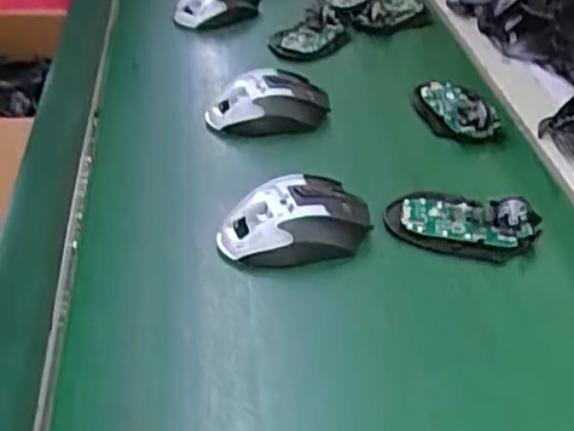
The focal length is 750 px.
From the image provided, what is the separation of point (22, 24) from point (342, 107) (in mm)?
723

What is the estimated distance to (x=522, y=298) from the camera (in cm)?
53.9

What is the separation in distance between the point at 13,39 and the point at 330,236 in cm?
89.8

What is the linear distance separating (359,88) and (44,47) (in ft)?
2.17

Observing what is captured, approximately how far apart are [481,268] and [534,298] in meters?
0.04

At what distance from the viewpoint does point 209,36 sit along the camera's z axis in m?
0.90

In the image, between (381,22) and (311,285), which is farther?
(381,22)

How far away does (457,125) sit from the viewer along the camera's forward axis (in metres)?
0.70

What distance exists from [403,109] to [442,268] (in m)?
0.24

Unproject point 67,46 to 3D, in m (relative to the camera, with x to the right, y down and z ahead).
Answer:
(-0.241, -0.185, 0.822)

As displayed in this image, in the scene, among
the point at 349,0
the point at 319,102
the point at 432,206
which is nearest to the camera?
the point at 432,206

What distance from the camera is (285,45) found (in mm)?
851

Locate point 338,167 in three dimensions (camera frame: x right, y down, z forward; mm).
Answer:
(49, -45, 696)

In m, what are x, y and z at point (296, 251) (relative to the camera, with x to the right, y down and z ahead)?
(0.007, 0.026, 0.545)

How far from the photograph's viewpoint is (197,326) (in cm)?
49.5

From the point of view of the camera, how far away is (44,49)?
3.988ft

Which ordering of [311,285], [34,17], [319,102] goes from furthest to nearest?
[34,17]
[319,102]
[311,285]

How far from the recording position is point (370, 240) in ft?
1.82

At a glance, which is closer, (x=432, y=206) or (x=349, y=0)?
(x=432, y=206)

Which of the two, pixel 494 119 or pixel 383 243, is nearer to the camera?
pixel 383 243

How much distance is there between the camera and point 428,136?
70.2cm

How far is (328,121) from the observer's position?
696 millimetres

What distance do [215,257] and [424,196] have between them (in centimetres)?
17.8
